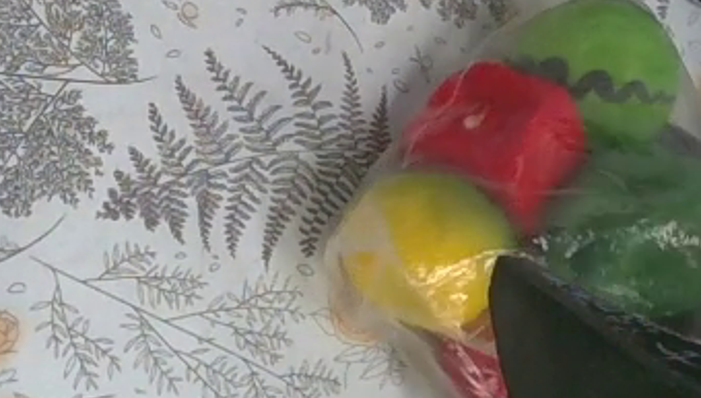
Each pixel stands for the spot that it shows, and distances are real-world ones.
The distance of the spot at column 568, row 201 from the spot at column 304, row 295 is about 0.126 m.
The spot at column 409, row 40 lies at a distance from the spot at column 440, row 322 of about 0.148 m.
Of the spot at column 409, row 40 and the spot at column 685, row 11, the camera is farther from the spot at column 685, row 11.
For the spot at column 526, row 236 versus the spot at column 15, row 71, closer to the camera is the spot at column 15, row 71.
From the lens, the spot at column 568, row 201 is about 0.409 m away.
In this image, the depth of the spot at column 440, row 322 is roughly 0.385 m.
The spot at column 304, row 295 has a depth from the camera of 0.414 m.
